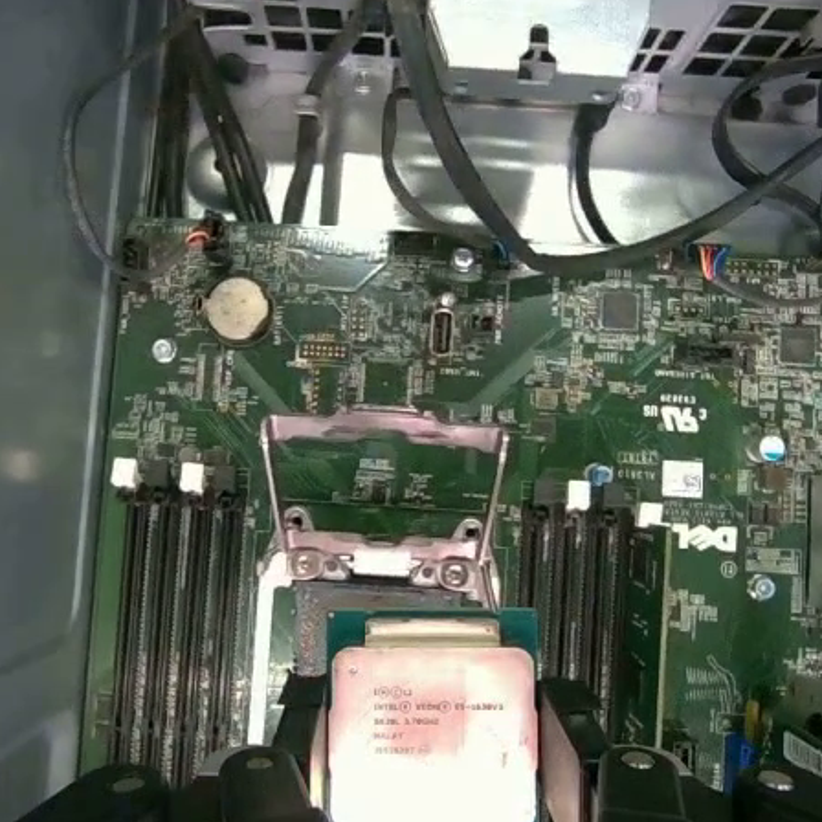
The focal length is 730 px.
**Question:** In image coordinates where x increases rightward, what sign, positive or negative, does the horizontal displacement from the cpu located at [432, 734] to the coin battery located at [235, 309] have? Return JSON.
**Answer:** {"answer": "negative"}

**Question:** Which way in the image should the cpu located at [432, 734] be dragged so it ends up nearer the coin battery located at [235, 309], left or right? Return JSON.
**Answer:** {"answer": "left"}

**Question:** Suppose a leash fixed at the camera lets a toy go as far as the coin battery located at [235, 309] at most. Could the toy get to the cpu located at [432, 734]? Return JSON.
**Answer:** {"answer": "yes"}

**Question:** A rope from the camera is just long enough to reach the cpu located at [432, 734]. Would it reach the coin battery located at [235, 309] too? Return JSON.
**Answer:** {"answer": "no"}

